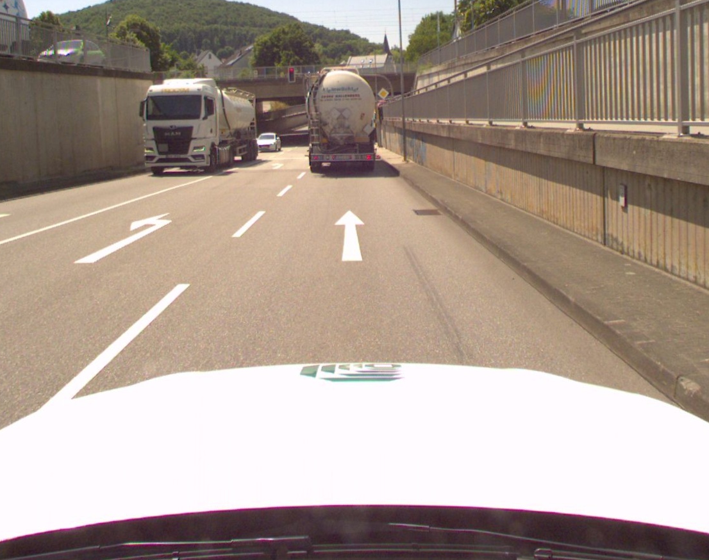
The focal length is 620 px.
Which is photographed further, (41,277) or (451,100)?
(451,100)

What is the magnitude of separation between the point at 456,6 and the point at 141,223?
36.2m

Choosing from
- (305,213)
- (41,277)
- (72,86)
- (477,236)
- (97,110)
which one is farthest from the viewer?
(97,110)

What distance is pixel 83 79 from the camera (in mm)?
21881

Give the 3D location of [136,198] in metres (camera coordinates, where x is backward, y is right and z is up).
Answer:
(-15.13, -5.35, 1.97)

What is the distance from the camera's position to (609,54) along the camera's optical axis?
21.6ft

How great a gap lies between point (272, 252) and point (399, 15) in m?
20.5

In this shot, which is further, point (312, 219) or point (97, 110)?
point (97, 110)

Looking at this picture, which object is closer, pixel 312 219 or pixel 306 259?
pixel 306 259

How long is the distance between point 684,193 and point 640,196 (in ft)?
2.66

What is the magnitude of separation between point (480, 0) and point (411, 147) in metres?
17.8

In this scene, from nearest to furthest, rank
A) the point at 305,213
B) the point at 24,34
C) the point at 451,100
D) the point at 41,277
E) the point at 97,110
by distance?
the point at 41,277, the point at 305,213, the point at 451,100, the point at 24,34, the point at 97,110

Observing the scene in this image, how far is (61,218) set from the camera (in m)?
11.8

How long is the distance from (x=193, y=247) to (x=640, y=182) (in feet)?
18.3

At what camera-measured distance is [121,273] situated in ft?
22.8

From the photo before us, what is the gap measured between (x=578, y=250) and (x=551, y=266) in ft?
3.08

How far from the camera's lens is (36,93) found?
18.6 m

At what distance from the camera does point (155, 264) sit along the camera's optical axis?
7475 millimetres

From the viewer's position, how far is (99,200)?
14800 mm

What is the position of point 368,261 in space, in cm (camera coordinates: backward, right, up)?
(-752, 17, 24)

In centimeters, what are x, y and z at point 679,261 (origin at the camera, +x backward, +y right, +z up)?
(-561, 284, 18)

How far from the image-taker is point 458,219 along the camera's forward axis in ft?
33.6

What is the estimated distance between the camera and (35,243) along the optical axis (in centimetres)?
896
